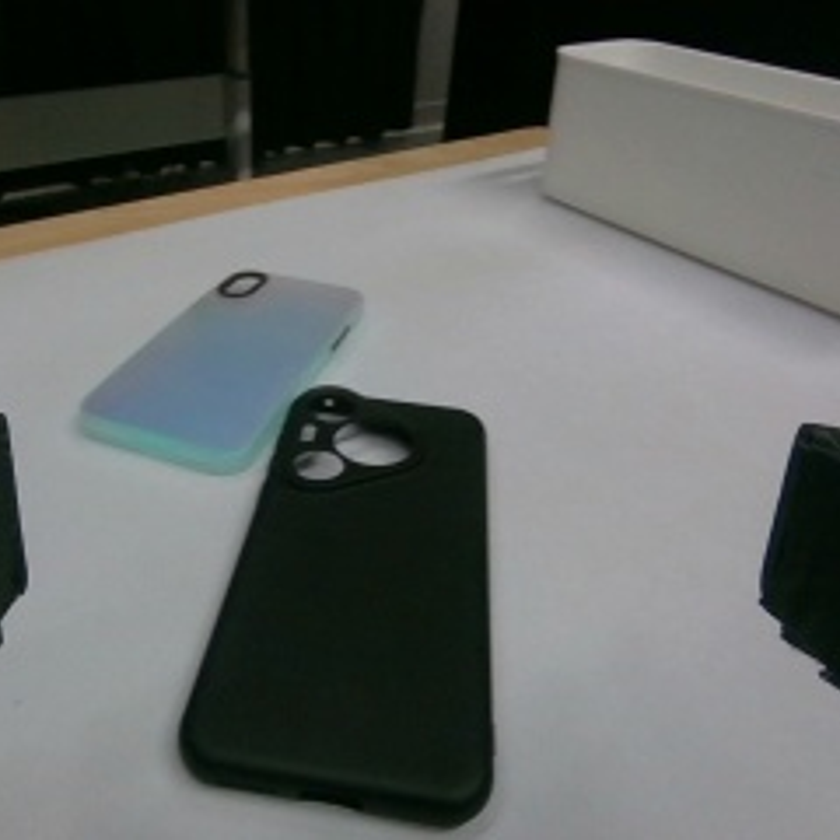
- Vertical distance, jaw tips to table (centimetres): 11
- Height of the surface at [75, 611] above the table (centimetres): 0
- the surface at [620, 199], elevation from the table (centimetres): 2
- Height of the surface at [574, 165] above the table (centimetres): 3
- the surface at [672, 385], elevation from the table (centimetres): 0
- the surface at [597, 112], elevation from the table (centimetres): 7
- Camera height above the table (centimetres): 18
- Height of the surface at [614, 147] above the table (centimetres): 5
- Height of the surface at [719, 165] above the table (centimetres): 6
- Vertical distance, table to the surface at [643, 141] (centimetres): 6
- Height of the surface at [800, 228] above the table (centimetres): 4
